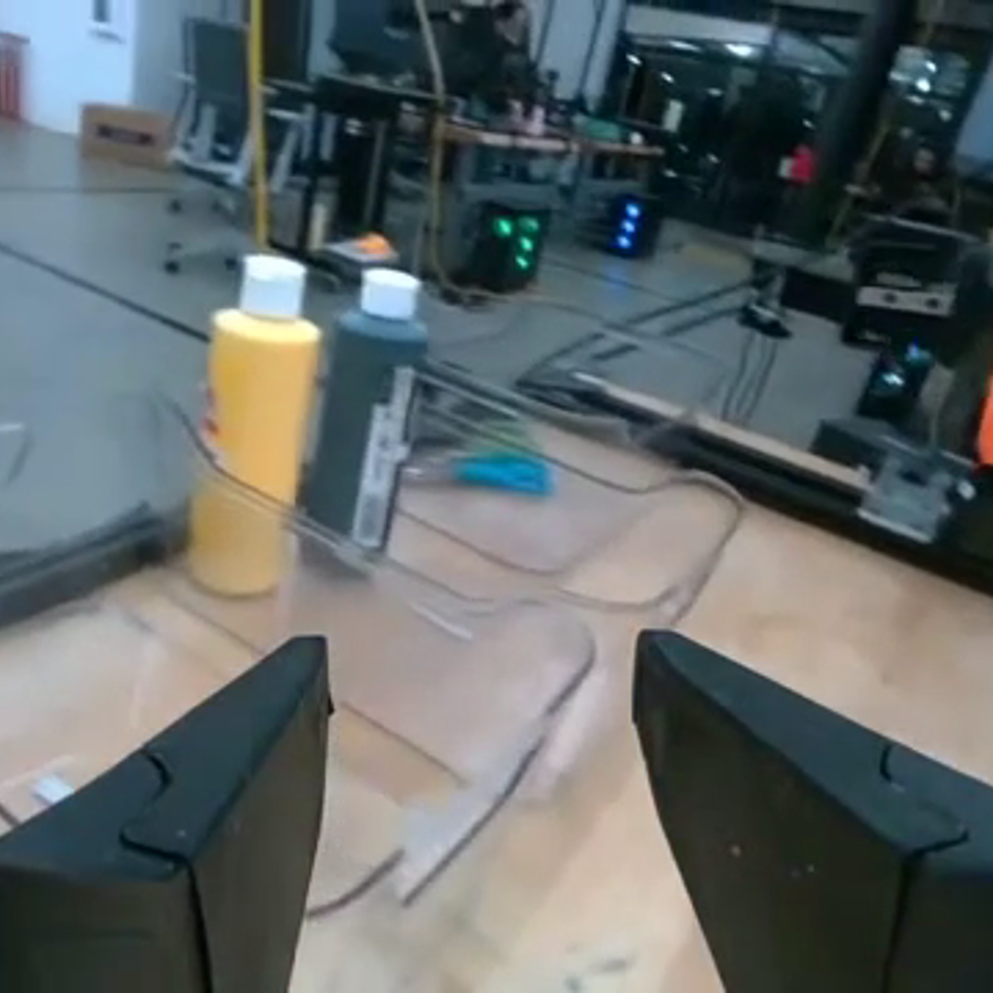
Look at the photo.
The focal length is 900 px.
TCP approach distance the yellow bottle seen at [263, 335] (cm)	30.4
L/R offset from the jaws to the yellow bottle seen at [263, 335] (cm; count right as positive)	-6.8
